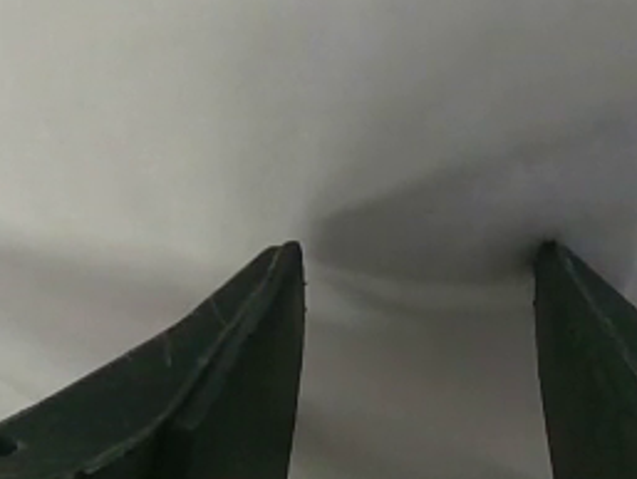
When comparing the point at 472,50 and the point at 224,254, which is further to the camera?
the point at 224,254

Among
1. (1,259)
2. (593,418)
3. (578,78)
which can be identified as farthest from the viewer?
(1,259)

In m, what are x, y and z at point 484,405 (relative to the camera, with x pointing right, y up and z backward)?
(0.028, -0.028, -0.165)

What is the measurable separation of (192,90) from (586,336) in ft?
0.244

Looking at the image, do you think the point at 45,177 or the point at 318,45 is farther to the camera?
the point at 45,177

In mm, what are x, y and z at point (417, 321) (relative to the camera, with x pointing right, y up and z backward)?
(16, -13, -161)

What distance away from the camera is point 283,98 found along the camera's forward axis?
0.481 feet

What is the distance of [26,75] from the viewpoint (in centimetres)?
16.0

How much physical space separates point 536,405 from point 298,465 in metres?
0.045

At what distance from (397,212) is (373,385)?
0.035m

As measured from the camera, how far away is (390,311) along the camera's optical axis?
0.161 metres

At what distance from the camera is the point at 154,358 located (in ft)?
0.335

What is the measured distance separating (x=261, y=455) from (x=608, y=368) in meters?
0.042

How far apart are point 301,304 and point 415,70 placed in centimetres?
3.8

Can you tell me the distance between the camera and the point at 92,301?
0.577 feet

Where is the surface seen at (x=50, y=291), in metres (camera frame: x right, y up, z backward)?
(-0.046, -0.009, -0.177)

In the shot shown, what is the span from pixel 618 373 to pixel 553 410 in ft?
0.129

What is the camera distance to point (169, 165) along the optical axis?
159mm

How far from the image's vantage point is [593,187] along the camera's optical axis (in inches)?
5.50

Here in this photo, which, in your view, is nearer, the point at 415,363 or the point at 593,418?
the point at 593,418

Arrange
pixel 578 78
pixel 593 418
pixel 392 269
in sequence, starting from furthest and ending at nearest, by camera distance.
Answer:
pixel 392 269 > pixel 578 78 > pixel 593 418

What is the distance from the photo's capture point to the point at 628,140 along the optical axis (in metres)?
0.135

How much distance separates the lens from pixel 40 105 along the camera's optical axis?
0.161m
